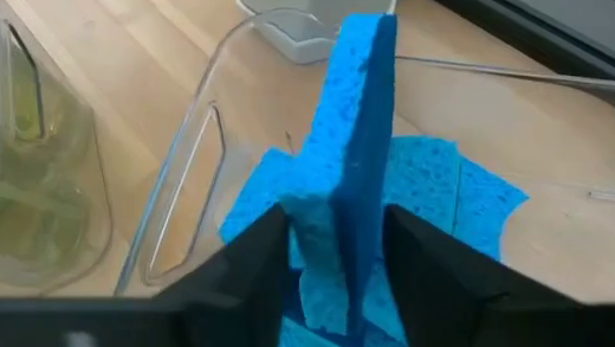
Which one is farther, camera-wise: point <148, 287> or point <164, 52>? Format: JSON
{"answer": "point <164, 52>"}

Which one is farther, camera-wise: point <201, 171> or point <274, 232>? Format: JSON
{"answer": "point <201, 171>"}

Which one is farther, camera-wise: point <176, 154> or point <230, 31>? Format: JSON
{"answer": "point <230, 31>"}

